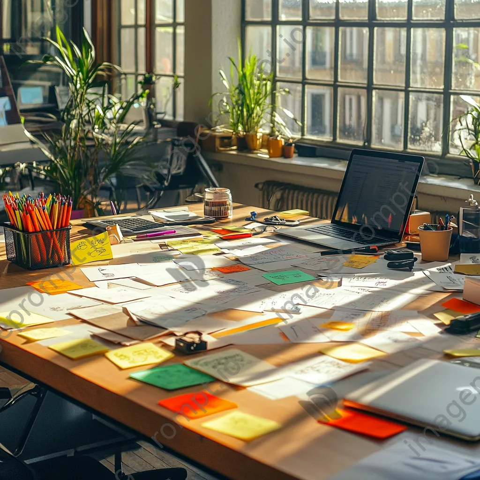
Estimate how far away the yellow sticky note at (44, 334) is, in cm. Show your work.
Opposite edges: (24, 338), (68, 330)
Actual size ≈ 9.7 cm
Size in pixels = √((68 − 24)² + (338 − 330)²) = 45 px
Focal length ≈ 700 px
Distance = focal length × actual size ÷ size in pixels = 700 × 9.7 ÷ 45 = 150.9 cm
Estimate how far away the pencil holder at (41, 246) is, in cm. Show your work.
Opposite edges: (5, 246), (70, 246)
Actual size ≈ 19.3 cm
Size in pixels = 70 − 5 = 65 px
Distance = focal length × actual size ÷ size in pixels = 700 × 19.3 ÷ 65 = 207.8 cm
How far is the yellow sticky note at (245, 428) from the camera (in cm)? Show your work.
Opposite edges: (202, 424), (279, 426)
Actual size ≈ 12.1 cm
Size in pixels = √((279 − 202)² + (426 − 424)²) = 77 px
Distance = focal length × actual size ÷ size in pixels = 700 × 12.1 ÷ 77 = 110.0 cm
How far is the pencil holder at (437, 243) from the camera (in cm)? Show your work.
Opposite edges: (424, 225), (424, 261)
Actual size ≈ 10.9 cm
Size in pixels = 261 − 225 = 36 px
Distance = focal length × actual size ÷ size in pixels = 700 × 10.9 ÷ 36 = 211.9 cm
